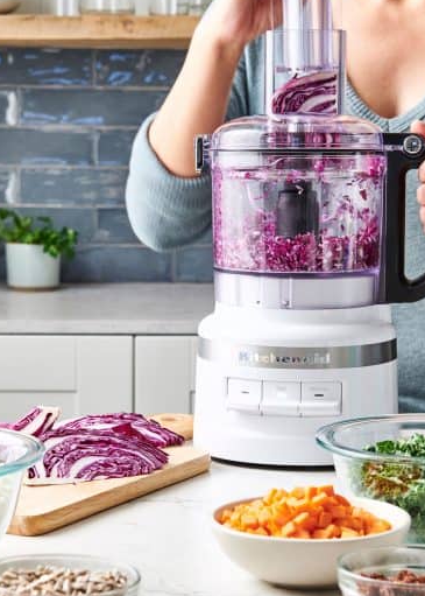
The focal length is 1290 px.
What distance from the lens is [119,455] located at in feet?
4.47

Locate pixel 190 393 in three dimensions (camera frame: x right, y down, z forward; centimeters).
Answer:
(-5, 20, 272)

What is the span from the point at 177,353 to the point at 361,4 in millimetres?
1071

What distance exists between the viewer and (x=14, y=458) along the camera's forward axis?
1153mm

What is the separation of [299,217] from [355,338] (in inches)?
5.8

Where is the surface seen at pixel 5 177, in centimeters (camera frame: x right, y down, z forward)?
(-55, -32, 340)

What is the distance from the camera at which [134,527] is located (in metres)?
1.23

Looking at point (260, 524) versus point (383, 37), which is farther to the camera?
point (383, 37)

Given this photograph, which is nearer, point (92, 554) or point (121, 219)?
point (92, 554)

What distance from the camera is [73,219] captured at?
342 centimetres

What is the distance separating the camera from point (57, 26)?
3.03 meters

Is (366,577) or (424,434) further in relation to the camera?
(424,434)

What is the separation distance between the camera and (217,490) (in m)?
1.37

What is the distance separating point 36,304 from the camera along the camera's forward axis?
2.95 meters

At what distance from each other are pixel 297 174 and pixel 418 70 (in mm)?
448

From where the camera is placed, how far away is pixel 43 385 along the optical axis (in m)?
2.73

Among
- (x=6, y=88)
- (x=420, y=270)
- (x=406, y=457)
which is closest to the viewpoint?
(x=406, y=457)

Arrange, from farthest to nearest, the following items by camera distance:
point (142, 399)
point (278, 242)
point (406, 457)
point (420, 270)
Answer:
point (142, 399), point (420, 270), point (278, 242), point (406, 457)

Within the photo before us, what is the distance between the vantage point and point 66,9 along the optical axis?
3079mm

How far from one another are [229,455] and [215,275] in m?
0.21

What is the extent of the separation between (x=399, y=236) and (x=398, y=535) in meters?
0.50

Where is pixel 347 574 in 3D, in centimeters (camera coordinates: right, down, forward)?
(10, 20, 94)

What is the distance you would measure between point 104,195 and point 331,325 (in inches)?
80.6
